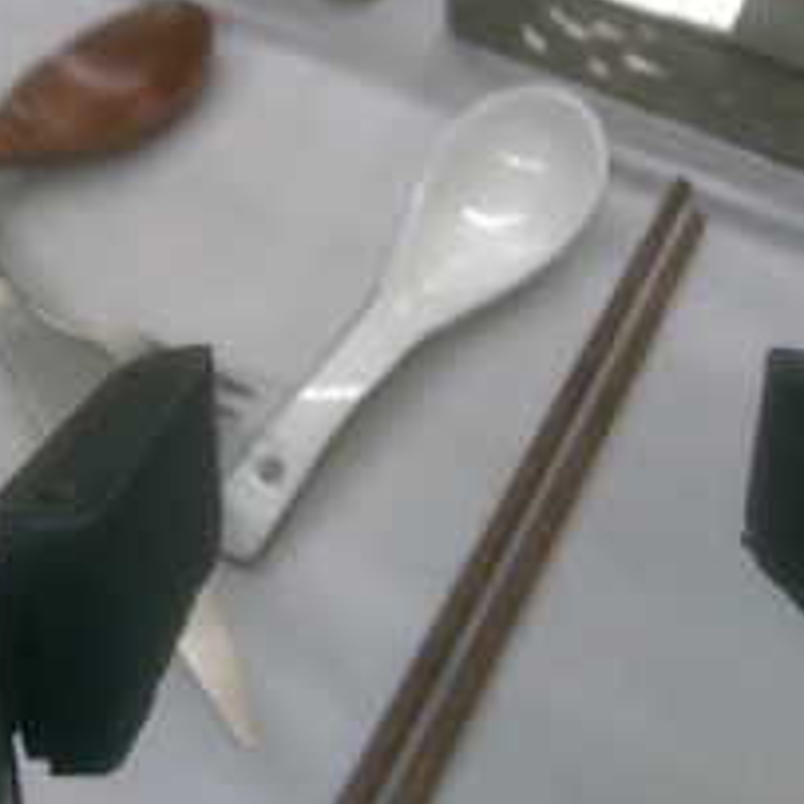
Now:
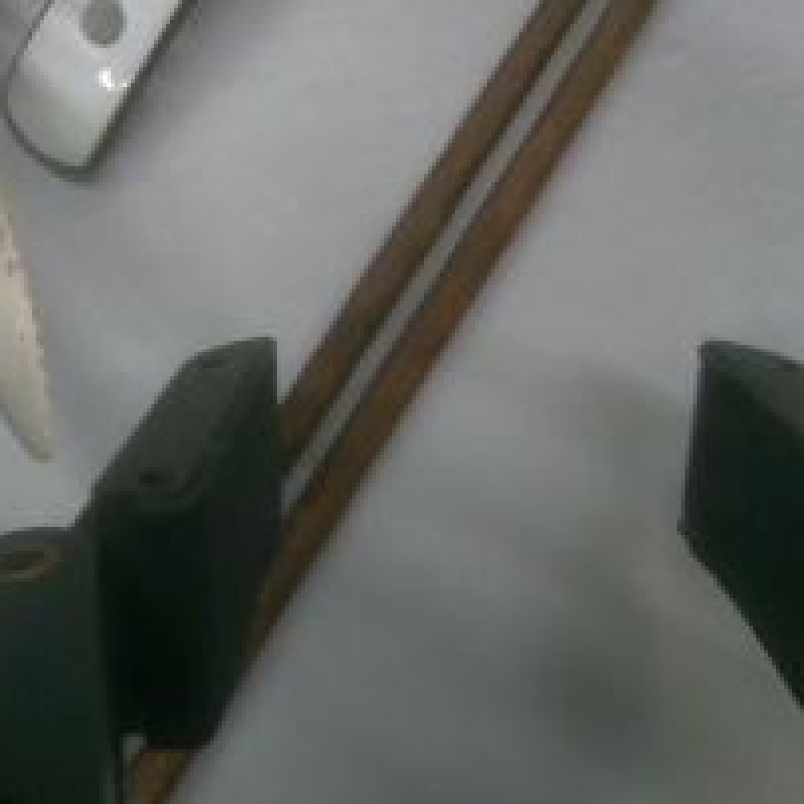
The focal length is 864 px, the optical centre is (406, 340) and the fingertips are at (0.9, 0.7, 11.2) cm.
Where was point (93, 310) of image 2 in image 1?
[256, 654]
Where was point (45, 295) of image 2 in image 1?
[237, 640]
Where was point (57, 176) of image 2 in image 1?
[233, 567]
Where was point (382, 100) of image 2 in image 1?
[438, 508]
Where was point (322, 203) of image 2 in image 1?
[406, 577]
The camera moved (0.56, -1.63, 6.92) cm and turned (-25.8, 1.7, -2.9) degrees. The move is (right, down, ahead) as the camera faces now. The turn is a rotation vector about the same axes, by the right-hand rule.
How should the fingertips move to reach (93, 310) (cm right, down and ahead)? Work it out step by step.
Match in image 1: (256, 654)
Lens distortion: small
Without the rotation = (256, 654) rotated by (25.8, -1.7, 2.9) degrees = (233, 244)
Shift in x = 233 − 93 = 140 px
Pixels from centre = 233 − 406 = -173 px
Depth = (focal length × move right − pixels from centre × move ahead) ÷ shift = (864 × 0.56 − (-173) × 6.92) ÷ 140 = (483.84 − (-1197.16)) ÷ 140 = 1681 ÷ 140 = 12.0 cm
Right of the camera = (x − centre x) × depth ÷ focal length = (93 − 406) × 12.0 ÷ 864 = -4.3 cm
Down from the camera = (y − centre y) × depth ÷ focal length = (310 − 340) × 12.0 ÷ 864 = -0.4 cm
Offset = (right, down, depth) − fingertips = (-4.3, -0.4, 12.0) − (0.9, 0.7, 11.2) = (-5.2, -1.1, 0.8) cm
Would the fingertips close on that exact spot? no
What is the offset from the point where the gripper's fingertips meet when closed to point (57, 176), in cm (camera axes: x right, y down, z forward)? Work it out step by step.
Match in image 1: (233, 567)
Lens distortion: small
Without the rotation = (233, 567) rotated by (25.8, -1.7, 2.9) degrees = (207, 161)
Shift in x = 207 − 57 = 150 px
Pixels from centre = 207 − 406 = -199 px
Depth = (focal length × move right − pixels from centre × move ahead) ÷ shift = (864 × 0.56 − (-199) × 6.92) ÷ 150 = (483.84 − (-1377.08)) ÷ 150 = 1860.92 ÷ 150 = 12.4 cm
Right of the camera = (x − centre x) × depth ÷ focal length = (57 − 406) × 12.4 ÷ 864 = -5.0 cm
Down from the camera = (y − centre y) × depth ÷ focal length = (176 − 340) × 12.4 ÷ 864 = -2.4 cm
Offset = (right, down, depth) − fingertips = (-5.0, -2.4, 12.4) − (0.9, 0.7, 11.2) = (-5.9, -3.1, 1.2) cm
Would the fingertips close on that exact spot? no
